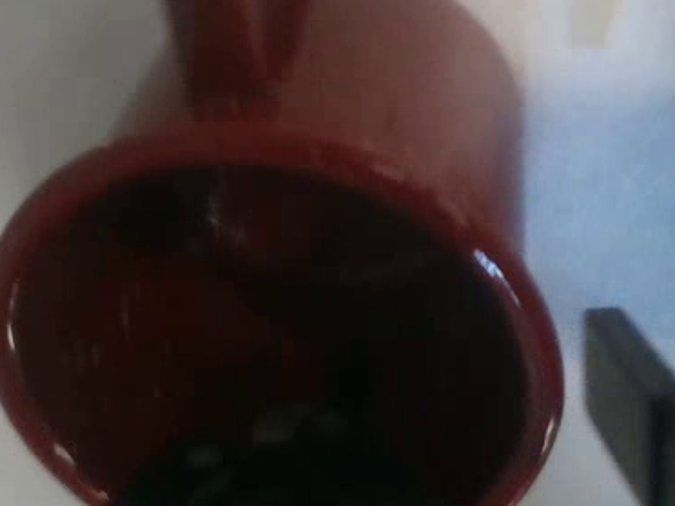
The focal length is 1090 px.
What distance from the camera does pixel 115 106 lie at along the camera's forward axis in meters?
0.251

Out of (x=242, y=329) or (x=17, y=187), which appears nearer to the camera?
(x=242, y=329)

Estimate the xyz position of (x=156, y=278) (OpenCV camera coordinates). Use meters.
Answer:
(-0.035, 0.005, 0.213)

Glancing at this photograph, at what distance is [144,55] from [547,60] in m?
0.088

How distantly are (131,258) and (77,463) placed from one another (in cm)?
4.1

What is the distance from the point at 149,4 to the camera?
0.235 m

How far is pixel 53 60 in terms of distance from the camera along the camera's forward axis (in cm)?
24.7

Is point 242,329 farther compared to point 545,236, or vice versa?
point 545,236

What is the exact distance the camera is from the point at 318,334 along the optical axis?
217 mm

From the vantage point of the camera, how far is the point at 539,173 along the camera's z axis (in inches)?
9.72

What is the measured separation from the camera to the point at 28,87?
0.826ft

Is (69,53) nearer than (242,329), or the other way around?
(242,329)

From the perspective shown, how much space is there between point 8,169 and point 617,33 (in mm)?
146

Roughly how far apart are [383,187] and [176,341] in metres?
0.081

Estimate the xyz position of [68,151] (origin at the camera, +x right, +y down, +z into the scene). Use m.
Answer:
(-0.065, -0.024, 0.261)

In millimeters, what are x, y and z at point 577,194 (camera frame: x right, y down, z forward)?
(54, -13, 249)

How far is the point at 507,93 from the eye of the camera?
0.751 ft

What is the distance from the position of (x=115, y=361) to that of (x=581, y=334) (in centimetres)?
12.1

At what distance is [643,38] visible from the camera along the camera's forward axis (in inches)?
8.86

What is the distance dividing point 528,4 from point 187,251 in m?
0.086

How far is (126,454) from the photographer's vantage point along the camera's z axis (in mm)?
195
